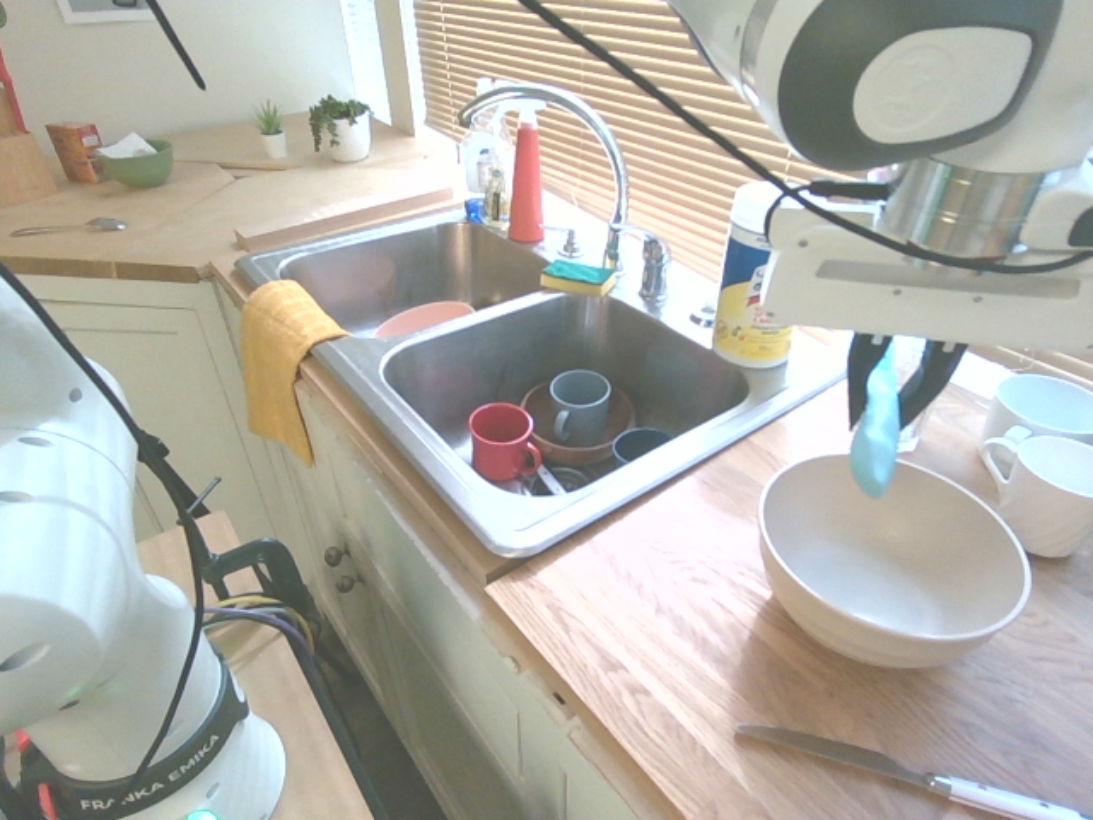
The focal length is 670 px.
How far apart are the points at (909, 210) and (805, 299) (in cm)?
8.0
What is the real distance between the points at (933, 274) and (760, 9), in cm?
18.8
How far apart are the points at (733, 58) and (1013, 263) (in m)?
0.195
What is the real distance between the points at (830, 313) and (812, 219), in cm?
6.4
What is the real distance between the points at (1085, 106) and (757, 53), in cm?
14.9
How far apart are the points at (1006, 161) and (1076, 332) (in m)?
0.137
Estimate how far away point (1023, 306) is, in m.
0.389
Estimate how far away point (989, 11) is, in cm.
25.5
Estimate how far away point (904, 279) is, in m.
0.400
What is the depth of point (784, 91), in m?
0.288
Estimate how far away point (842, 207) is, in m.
0.393
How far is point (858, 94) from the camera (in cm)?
27.4
